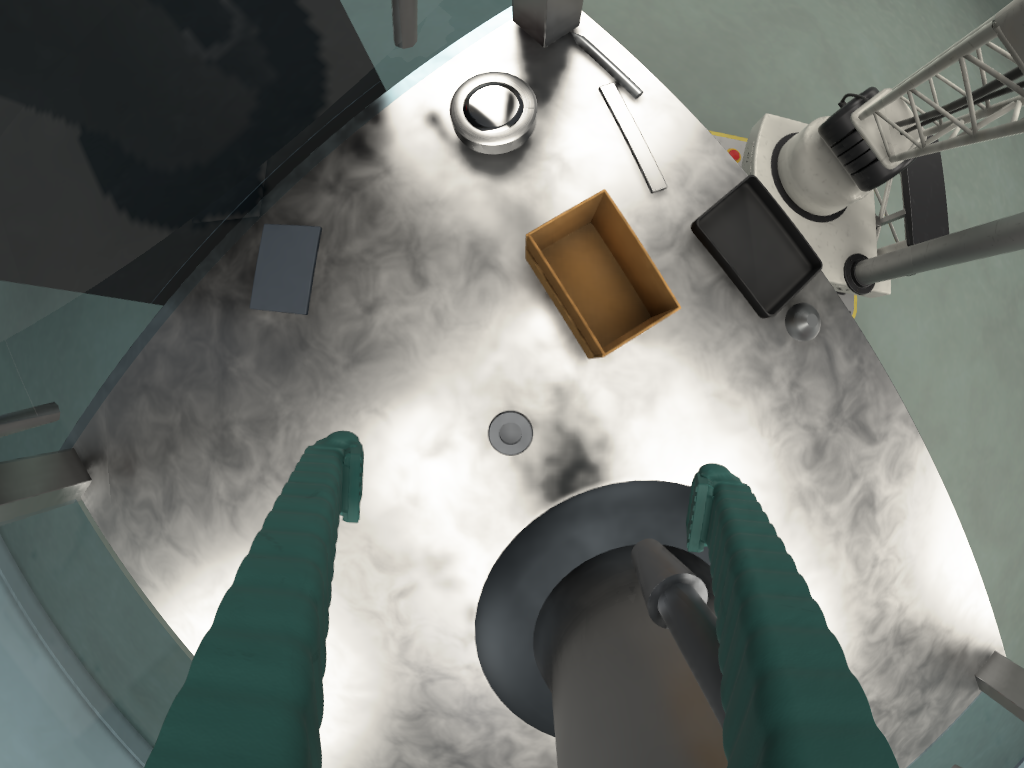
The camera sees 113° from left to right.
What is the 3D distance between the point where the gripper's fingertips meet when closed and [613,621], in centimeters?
28.3

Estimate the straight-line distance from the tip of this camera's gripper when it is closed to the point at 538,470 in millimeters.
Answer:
354

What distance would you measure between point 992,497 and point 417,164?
2571mm

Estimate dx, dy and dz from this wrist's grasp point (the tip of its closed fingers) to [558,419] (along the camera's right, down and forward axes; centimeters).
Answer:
(4.9, -1.7, 34.7)

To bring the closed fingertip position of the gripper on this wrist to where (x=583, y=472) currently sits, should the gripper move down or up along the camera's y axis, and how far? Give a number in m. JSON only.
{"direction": "down", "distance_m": 0.051}

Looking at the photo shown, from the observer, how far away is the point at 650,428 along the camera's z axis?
641 millimetres

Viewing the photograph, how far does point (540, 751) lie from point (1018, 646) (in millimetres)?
2992

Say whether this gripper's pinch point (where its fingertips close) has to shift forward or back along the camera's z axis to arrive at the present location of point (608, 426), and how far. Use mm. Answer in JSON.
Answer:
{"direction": "forward", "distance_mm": 346}

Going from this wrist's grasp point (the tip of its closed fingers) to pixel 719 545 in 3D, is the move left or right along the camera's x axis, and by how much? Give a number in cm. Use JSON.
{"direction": "right", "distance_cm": 7.5}

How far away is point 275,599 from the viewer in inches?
3.79

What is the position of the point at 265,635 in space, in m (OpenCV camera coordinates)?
(-0.047, 0.048, 0.082)

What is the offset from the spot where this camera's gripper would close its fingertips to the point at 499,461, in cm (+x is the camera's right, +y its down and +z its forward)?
(-2.4, 3.6, 35.0)

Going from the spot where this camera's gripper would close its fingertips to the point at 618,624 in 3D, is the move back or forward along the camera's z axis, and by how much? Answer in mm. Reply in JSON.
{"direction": "forward", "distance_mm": 182}

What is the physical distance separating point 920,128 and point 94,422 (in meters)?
1.278

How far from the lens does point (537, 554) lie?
0.633m

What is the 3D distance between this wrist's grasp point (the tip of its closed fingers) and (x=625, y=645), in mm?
250

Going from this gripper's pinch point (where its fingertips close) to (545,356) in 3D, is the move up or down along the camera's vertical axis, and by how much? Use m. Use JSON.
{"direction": "up", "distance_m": 0.095}

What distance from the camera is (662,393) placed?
640 millimetres

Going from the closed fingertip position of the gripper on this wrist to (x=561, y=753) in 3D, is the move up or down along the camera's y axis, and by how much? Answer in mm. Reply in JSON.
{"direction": "down", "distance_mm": 269}

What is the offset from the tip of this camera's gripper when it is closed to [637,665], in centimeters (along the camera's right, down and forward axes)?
(10.0, 18.3, 9.9)
